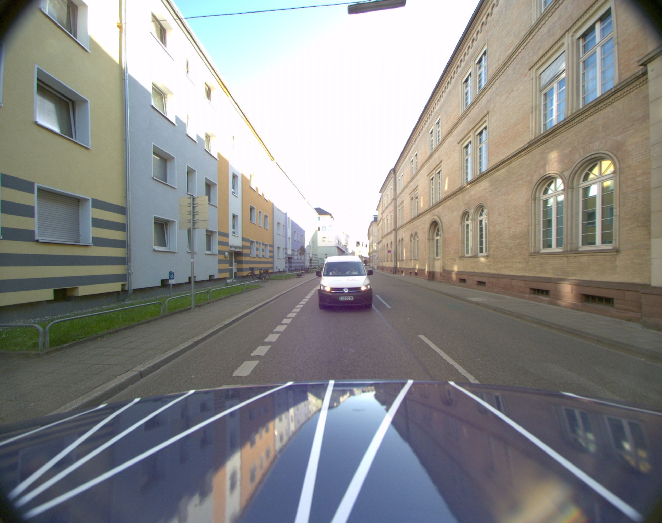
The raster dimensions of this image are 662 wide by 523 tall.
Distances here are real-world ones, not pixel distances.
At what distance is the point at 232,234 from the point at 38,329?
35.3 ft

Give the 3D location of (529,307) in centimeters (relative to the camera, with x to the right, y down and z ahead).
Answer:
(693, 153, 819)

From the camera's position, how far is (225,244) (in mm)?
14363

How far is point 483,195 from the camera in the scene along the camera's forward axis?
38.5 ft

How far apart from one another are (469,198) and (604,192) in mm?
6706

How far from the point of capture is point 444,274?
636 inches

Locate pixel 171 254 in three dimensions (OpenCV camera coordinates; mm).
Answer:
(-6845, -391, 9899)

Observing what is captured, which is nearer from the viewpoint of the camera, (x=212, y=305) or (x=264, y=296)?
(x=212, y=305)

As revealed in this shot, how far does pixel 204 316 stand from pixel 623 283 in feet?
37.0

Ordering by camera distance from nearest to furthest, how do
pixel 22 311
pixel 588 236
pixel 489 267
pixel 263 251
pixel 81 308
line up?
pixel 22 311 → pixel 81 308 → pixel 588 236 → pixel 489 267 → pixel 263 251

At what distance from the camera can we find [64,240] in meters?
6.29

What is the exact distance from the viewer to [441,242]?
1665 centimetres

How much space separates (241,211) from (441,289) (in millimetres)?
14450

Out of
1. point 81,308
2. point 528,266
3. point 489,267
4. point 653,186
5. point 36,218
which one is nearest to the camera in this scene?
point 653,186

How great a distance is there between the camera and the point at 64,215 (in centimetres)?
629

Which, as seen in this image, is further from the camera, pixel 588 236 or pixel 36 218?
pixel 588 236

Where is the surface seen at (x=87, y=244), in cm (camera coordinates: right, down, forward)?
(-696, -56, 663)

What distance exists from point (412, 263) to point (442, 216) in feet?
26.9

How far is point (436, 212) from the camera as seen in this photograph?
17734 millimetres

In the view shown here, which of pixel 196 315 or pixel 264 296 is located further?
pixel 264 296

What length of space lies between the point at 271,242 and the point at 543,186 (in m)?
20.5

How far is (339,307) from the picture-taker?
23.9 feet

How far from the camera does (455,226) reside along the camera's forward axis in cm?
1472
